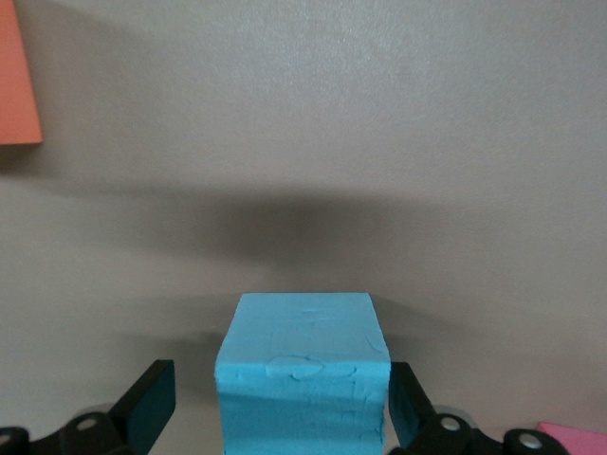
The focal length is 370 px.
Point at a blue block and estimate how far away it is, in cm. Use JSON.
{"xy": [302, 367], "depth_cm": 12.1}
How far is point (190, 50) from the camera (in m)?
0.151
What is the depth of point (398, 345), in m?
0.185
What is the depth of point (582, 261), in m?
0.172
